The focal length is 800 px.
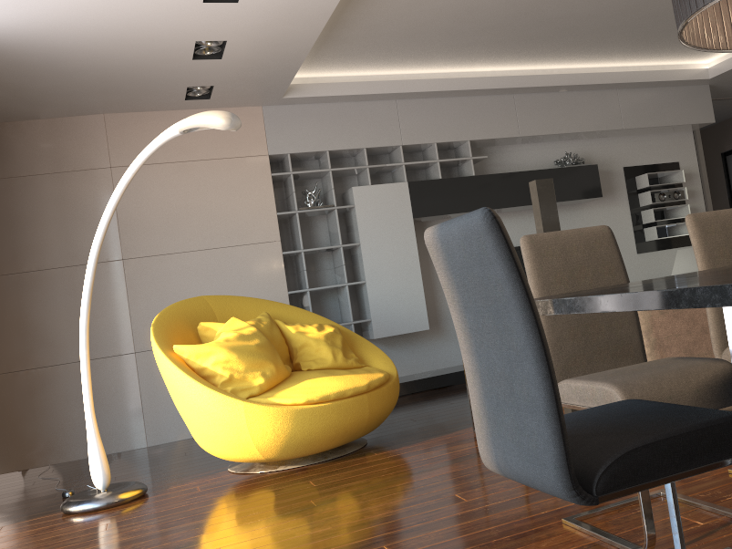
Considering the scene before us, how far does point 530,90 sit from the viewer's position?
7179 millimetres

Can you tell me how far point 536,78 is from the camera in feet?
23.1

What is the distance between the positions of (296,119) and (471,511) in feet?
14.5

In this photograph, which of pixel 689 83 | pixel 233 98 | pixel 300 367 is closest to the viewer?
pixel 300 367

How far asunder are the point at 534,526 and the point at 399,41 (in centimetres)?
419

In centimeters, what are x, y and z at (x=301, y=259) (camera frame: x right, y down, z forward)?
(-52, -13, 670)

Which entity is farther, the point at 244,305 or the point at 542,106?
the point at 542,106

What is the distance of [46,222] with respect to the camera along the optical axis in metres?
6.27

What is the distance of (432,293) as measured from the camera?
730 centimetres

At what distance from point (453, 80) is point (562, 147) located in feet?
5.09

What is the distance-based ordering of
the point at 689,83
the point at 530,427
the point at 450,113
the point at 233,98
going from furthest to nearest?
the point at 689,83 > the point at 450,113 > the point at 233,98 > the point at 530,427

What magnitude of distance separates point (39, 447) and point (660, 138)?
6275 millimetres

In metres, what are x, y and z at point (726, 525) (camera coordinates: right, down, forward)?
(1.07, 0.75, 2.29)

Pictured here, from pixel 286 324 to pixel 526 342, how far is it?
3789 millimetres

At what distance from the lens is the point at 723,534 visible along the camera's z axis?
7.29 ft

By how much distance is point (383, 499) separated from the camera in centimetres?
339

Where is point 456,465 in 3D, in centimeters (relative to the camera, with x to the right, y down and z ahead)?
(42, 89, 377)

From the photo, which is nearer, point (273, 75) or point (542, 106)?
point (273, 75)

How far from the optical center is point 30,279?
6242mm

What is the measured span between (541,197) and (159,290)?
3.57 m

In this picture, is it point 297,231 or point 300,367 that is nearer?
point 300,367

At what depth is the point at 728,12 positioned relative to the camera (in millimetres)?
1927

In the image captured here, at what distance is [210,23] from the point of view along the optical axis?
4.66 m
